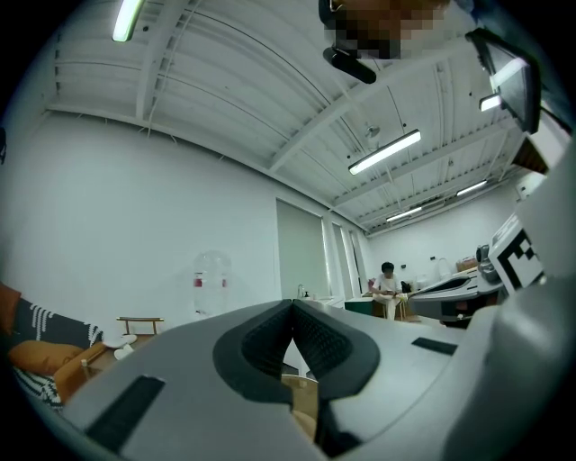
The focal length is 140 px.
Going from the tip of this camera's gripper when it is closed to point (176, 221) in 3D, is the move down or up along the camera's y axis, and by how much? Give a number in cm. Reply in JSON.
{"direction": "up", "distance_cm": 14.4}

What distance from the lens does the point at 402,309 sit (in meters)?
1.982

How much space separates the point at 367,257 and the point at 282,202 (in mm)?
3674

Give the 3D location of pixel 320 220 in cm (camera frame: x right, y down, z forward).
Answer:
(76.2, -26.5, 319.1)

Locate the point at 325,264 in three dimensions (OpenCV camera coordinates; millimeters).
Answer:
(751, 684, 2713)

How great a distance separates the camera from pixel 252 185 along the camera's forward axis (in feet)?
6.277

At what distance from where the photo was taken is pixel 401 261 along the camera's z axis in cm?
389.4

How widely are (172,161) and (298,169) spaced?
6.092ft

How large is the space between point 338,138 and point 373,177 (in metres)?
1.304

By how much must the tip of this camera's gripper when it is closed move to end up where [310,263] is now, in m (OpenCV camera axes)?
(0.387, 0.525, 2.275)

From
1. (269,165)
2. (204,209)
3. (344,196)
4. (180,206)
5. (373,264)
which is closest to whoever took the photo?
(180,206)

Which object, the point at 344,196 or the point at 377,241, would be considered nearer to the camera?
the point at 344,196

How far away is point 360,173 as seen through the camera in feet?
7.664

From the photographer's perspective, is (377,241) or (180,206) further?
(377,241)

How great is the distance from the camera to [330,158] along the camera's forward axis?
2.028 metres

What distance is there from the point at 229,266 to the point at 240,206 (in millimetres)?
877

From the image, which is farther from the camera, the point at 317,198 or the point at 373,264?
the point at 373,264

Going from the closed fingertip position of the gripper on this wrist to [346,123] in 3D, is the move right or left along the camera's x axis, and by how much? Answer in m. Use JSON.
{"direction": "right", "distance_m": 0.757}

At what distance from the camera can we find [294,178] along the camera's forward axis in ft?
7.737

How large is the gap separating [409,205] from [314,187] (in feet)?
9.440

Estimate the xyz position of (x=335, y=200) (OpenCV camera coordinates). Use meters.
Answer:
(1.113, -0.744, 3.134)

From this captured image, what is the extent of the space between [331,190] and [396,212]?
2.590 m

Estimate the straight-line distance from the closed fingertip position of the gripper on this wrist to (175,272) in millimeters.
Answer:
1364

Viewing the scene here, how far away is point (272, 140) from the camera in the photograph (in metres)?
1.676

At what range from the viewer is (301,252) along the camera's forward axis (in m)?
2.312

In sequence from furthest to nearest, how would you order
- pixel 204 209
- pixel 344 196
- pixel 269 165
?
pixel 344 196, pixel 269 165, pixel 204 209

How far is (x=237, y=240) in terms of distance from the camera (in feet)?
4.896
